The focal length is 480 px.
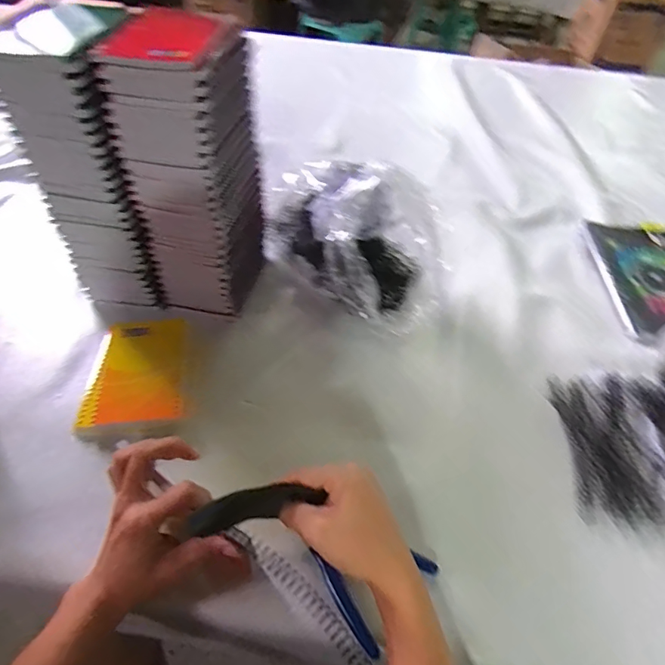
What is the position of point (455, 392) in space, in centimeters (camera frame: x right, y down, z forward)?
(13.5, 6.6, 52.4)

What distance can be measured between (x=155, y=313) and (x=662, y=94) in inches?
46.07

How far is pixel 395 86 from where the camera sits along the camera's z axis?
3.396ft

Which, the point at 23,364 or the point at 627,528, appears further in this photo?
the point at 23,364

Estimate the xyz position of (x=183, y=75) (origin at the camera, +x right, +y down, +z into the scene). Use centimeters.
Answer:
(-11.6, -20.0, 37.2)

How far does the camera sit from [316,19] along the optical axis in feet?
6.351

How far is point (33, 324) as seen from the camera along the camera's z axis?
549 millimetres

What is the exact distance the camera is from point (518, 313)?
596 millimetres

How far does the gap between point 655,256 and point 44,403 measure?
793mm

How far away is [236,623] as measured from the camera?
1.300 ft

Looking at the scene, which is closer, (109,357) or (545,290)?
(109,357)

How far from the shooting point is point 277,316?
1.903 feet

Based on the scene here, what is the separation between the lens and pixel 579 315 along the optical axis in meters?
0.599

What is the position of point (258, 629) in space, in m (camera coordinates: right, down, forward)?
(-0.062, 0.249, 0.400)

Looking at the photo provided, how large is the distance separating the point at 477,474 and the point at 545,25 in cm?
254.9

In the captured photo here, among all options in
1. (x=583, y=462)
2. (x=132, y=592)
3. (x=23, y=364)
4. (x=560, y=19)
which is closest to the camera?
(x=132, y=592)

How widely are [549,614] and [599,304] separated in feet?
1.229

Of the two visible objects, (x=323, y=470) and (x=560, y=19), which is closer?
(x=323, y=470)

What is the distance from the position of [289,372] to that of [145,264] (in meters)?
0.200

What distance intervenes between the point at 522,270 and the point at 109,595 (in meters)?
0.582

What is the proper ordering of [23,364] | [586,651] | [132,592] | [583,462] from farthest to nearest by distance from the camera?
[23,364], [583,462], [586,651], [132,592]

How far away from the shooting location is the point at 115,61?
0.378 m

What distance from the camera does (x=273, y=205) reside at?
599 millimetres
